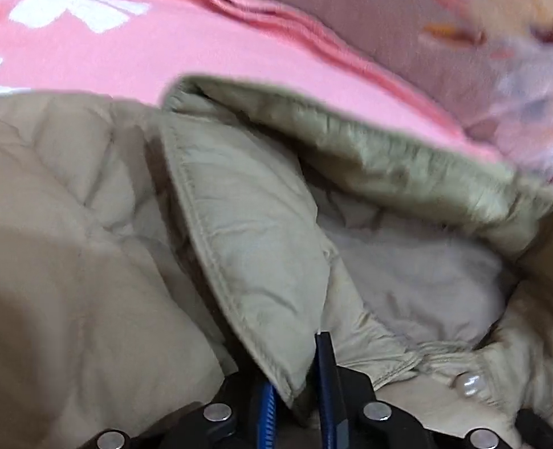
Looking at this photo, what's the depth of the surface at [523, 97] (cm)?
27.1 cm

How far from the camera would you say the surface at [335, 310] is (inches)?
5.4 in

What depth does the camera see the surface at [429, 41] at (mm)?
260 mm

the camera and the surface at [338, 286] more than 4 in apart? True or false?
True

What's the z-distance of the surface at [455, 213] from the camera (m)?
0.162 m

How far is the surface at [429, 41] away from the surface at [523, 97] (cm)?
11.7 cm

